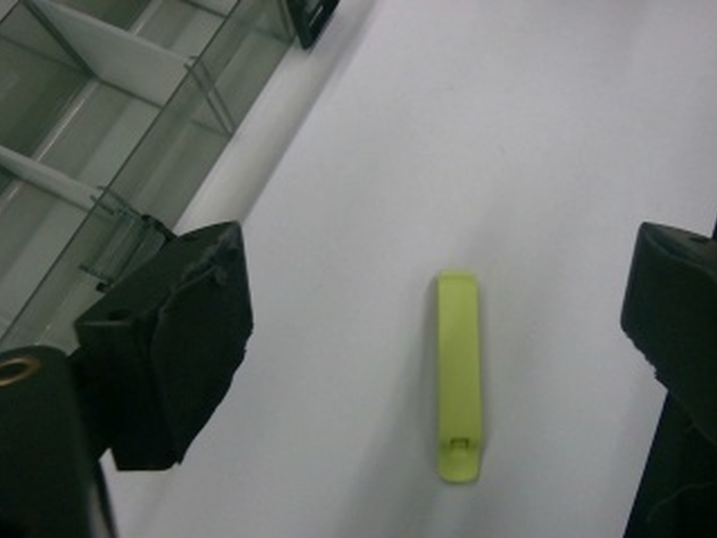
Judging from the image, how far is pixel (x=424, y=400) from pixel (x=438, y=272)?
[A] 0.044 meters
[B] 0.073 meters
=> A
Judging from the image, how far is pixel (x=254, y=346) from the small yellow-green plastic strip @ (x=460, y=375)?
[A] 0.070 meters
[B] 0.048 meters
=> A
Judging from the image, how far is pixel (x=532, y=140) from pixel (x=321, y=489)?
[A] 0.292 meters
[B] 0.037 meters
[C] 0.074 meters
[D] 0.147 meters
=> D
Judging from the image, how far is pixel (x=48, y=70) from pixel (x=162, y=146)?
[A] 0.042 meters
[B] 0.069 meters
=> B
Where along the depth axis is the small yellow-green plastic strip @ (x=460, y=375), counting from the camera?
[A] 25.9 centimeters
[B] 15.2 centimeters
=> B
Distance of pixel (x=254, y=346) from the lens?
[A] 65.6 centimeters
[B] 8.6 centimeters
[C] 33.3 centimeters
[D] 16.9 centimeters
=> D
